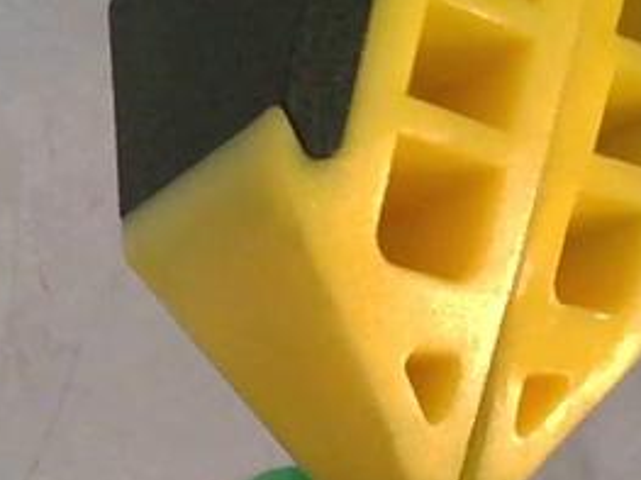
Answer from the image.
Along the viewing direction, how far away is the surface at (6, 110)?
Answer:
48.1 cm from the camera.
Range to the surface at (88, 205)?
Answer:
Roughly 43.4 cm from the viewpoint.
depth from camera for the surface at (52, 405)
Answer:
Somewhere near 35.8 cm.
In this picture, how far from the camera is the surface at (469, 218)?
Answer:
Maybe 8.0 cm.
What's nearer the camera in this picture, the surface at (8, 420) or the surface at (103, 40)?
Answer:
The surface at (8, 420) is in front.
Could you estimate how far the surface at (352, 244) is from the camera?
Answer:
The depth is 7.2 cm.
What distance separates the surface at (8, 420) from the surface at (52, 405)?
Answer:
About 1.6 cm apart.
